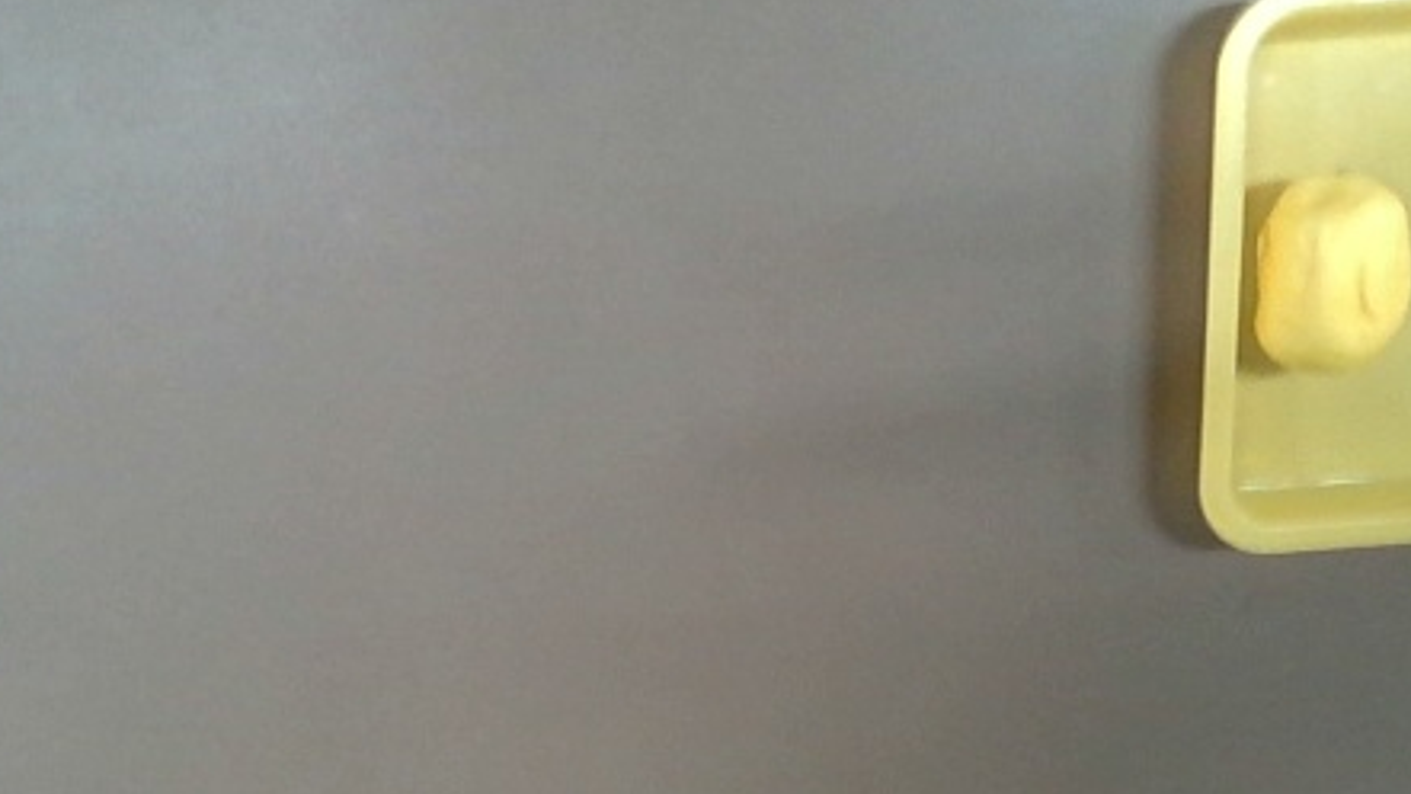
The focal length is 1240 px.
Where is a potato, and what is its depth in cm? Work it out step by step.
Pixel: (1329, 270)
Edge pixels: (1329, 373), (1338, 175)
Span in the image = sqrt((1338 - 1329)**2 + (373 - 175)**2) = 198 px
Physical span ~ 8.9 cm
Distance from the camera = focal length * physical span / span in the image = 1240 * 8.9 / 198 = 55.7 cm
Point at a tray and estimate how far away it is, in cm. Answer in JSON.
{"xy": [1380, 517], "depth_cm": 59.1}
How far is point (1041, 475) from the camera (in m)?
0.61
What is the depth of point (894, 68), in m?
0.57
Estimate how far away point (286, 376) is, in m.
0.61
